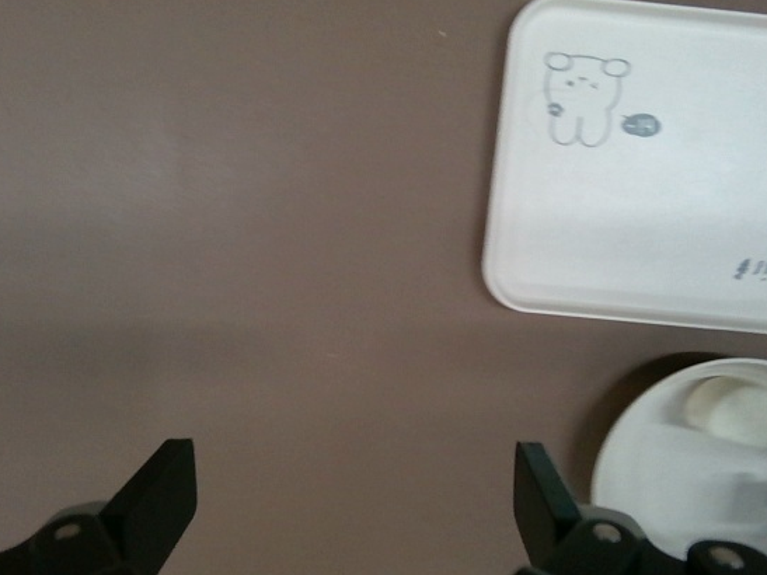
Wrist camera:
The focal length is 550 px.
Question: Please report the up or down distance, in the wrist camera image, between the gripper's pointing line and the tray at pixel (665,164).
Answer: up: 11.7 cm

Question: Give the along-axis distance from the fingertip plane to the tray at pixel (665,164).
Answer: 23.6 cm

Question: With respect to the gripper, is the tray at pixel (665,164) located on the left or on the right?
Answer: right

